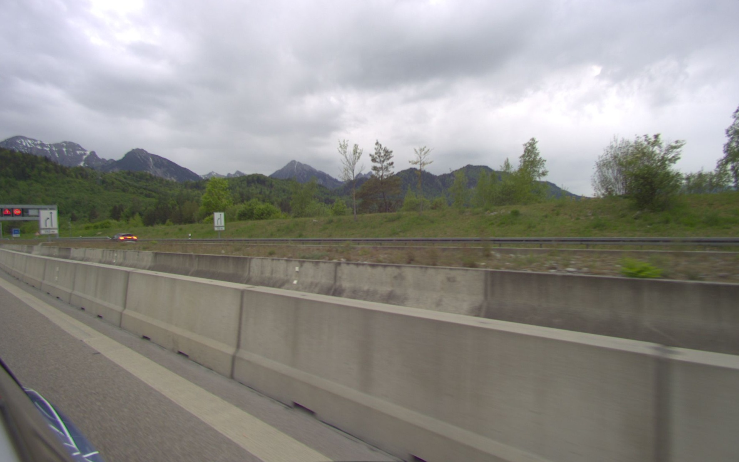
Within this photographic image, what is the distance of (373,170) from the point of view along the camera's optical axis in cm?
4284

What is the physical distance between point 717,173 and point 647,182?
770cm

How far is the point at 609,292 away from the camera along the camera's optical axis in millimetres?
5079

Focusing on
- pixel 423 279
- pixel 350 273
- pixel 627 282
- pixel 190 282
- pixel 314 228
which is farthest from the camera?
pixel 314 228

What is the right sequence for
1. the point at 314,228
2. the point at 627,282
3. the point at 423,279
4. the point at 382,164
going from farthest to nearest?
the point at 382,164
the point at 314,228
the point at 423,279
the point at 627,282

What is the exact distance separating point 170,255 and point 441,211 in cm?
2370

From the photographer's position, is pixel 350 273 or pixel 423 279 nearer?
pixel 423 279

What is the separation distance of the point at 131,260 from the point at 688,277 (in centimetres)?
1907

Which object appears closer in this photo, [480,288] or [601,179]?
[480,288]

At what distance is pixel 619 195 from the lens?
2348 centimetres

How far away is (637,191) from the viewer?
23.6m

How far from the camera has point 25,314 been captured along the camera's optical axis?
7.53 m

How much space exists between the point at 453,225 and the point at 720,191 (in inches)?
630

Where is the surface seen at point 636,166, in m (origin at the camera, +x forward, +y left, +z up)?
(23.38, -16.62, 3.73)

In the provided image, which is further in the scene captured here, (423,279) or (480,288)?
(423,279)

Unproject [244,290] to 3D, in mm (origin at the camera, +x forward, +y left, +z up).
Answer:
(10218, 3161, -1569)

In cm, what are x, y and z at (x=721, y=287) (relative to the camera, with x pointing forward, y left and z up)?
(436, -407, -64)

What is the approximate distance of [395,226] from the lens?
32.7 meters

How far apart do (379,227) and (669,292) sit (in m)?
29.1

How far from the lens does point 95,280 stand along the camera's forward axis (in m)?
7.42

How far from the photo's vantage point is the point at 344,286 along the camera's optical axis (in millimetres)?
8203

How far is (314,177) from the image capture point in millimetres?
51478

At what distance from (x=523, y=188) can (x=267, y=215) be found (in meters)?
36.7
